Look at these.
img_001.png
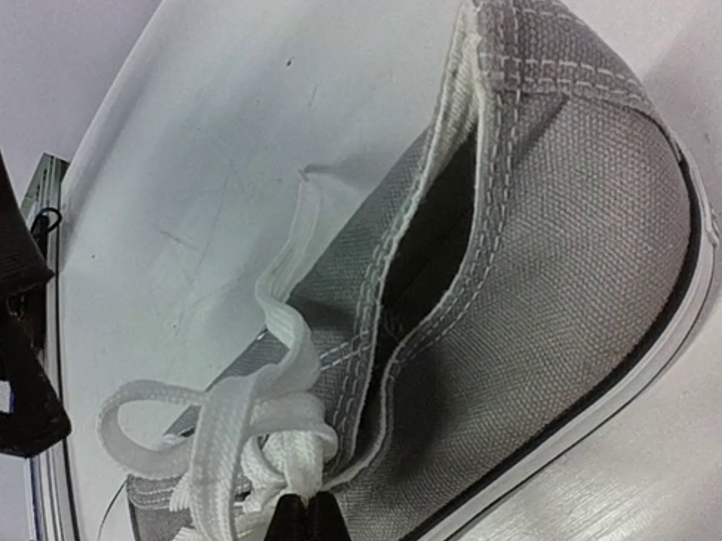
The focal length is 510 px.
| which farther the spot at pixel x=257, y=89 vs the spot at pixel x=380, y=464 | spot at pixel x=257, y=89 |
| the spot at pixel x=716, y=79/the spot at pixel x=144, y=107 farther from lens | spot at pixel x=144, y=107 |
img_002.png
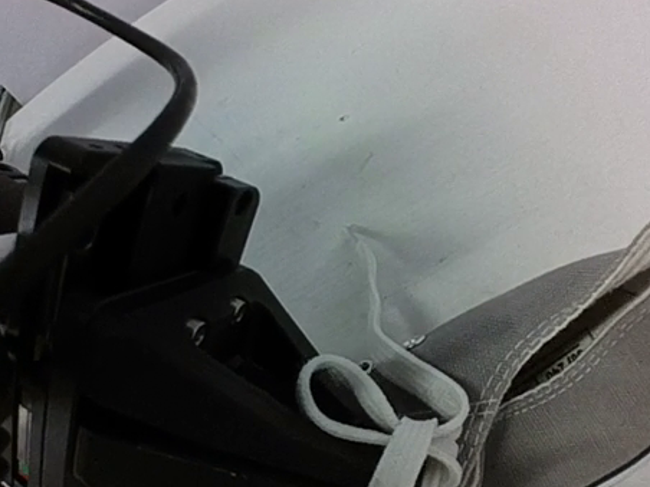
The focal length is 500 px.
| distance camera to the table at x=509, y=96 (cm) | 24 |
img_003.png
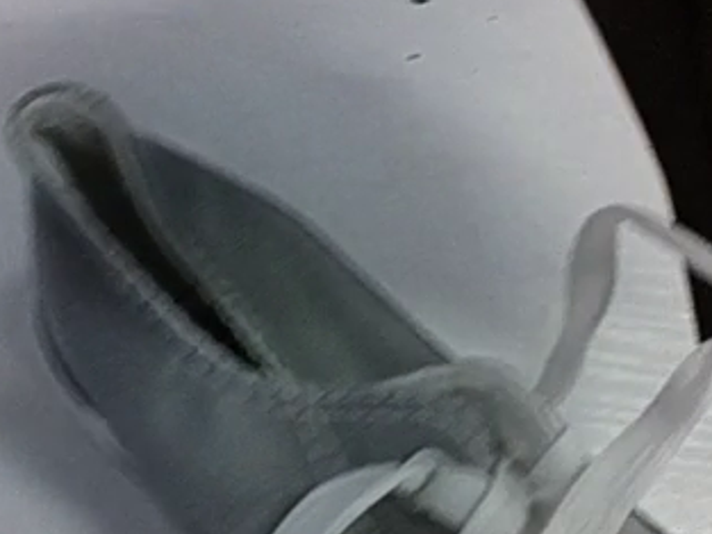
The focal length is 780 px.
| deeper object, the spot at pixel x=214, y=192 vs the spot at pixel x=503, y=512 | spot at pixel x=214, y=192 |
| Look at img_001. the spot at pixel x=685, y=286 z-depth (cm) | 8 |
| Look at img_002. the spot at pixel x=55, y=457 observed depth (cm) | 10 |
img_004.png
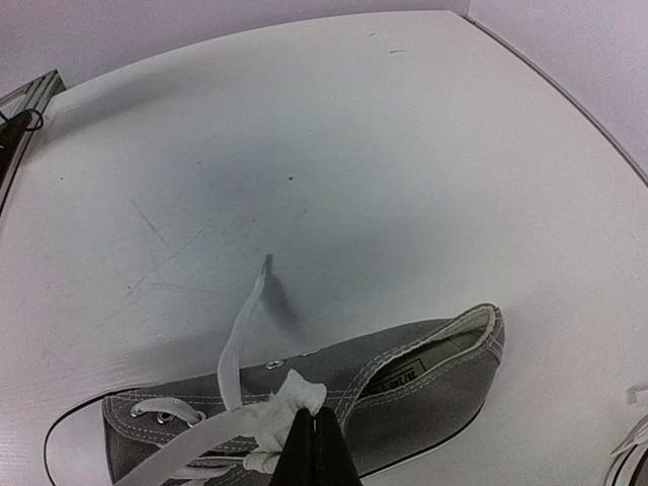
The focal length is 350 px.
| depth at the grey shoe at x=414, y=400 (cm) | 14 |
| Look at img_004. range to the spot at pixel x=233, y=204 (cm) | 27 |
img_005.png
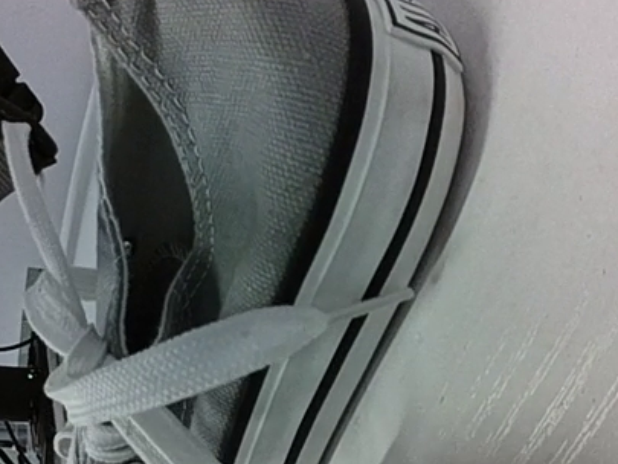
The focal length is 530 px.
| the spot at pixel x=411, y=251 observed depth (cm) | 10 |
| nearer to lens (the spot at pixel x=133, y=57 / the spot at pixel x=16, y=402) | spot at pixel x=133, y=57 |
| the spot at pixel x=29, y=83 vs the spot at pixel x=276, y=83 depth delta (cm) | 45 |
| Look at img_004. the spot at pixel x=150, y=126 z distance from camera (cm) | 34 |
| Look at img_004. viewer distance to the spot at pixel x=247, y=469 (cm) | 12 |
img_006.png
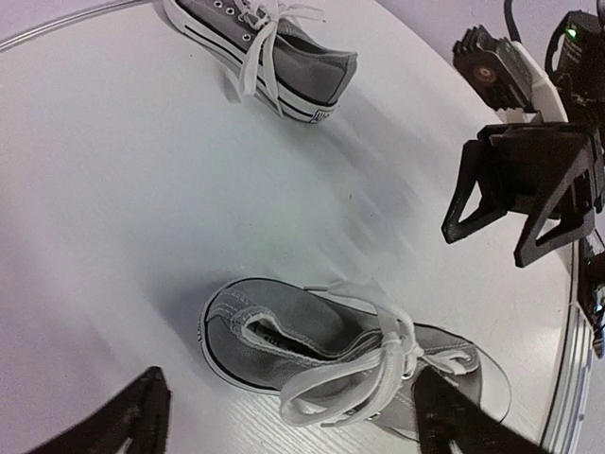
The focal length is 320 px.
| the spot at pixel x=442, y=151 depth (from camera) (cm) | 37 |
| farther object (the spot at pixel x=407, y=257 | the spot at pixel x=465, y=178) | spot at pixel x=407, y=257 |
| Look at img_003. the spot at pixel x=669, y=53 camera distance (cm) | 11 |
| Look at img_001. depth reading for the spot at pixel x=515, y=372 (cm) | 9 |
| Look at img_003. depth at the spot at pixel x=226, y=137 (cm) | 22 |
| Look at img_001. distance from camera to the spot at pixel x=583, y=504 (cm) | 11 |
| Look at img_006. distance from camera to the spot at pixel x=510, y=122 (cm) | 19 |
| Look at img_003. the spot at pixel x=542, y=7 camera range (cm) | 26 |
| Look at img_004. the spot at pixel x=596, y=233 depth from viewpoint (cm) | 23 |
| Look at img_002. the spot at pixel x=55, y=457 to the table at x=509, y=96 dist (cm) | 25 |
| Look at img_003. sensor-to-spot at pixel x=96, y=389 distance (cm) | 13 |
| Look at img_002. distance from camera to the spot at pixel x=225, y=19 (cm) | 40 |
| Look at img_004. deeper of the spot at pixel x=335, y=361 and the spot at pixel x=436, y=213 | spot at pixel x=436, y=213 |
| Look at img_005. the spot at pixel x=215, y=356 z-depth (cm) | 8 |
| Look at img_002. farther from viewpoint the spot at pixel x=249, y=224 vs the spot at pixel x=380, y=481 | spot at pixel x=249, y=224 |
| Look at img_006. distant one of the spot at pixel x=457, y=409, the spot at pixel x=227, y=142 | spot at pixel x=227, y=142 |
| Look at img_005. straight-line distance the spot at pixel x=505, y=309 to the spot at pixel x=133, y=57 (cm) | 8 |
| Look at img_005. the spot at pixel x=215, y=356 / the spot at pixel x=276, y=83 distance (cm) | 5 |
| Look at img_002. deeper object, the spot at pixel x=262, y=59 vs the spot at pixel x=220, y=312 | spot at pixel x=262, y=59 |
